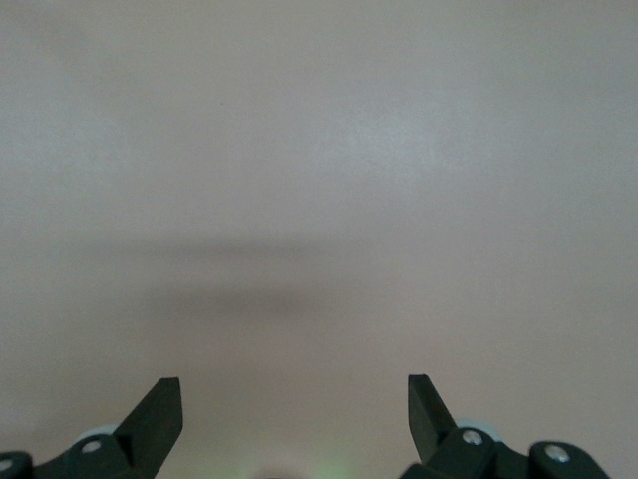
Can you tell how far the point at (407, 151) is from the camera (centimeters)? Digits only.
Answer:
60.8
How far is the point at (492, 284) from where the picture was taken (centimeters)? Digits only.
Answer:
63.6
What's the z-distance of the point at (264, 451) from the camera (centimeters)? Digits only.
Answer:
68.9
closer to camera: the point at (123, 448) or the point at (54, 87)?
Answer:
point at (123, 448)
